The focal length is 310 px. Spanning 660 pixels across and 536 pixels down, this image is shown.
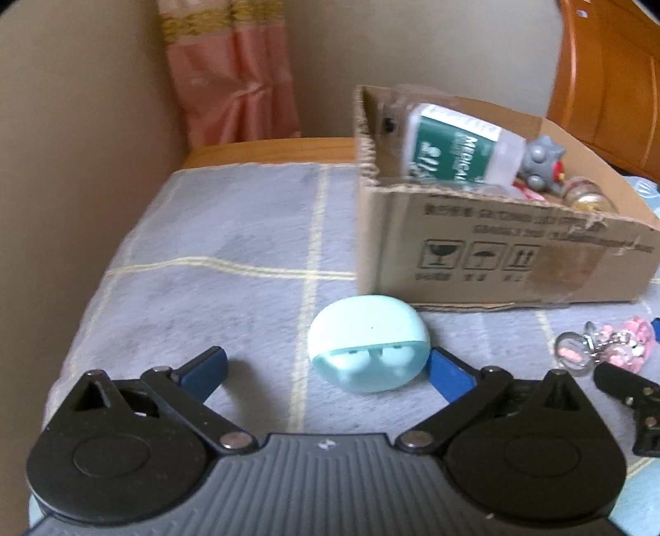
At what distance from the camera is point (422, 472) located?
48 mm

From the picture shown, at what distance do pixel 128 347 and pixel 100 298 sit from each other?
0.06 m

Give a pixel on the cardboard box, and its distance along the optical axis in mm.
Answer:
[495, 256], 140 mm

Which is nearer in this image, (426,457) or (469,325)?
(426,457)

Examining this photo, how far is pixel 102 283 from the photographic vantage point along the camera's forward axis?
0.628 feet

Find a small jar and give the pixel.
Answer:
(588, 200)

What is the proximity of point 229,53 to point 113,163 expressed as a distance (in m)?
0.27

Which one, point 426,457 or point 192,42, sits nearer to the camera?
point 426,457

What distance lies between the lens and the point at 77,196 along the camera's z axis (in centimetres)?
32.5

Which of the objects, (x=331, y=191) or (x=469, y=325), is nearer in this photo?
(x=469, y=325)

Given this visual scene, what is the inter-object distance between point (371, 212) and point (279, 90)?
0.59 metres

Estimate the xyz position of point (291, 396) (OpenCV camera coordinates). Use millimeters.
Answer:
(-17, 57, 141)

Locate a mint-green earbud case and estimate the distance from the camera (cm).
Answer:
(368, 343), 12.8 cm

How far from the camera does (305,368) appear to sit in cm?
15.0

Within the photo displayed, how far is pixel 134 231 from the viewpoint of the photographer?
0.23m

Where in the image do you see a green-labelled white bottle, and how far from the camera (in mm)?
(452, 146), 186 mm

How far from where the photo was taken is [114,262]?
20.5 centimetres

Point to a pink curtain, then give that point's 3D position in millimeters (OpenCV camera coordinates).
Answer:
(235, 74), at (-165, -368, 454)

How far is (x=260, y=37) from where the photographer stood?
430mm

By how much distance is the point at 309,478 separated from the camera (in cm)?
4.7

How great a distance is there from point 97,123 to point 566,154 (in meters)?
0.64

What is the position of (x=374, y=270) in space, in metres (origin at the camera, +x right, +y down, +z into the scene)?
(0.024, -0.003, 0.151)
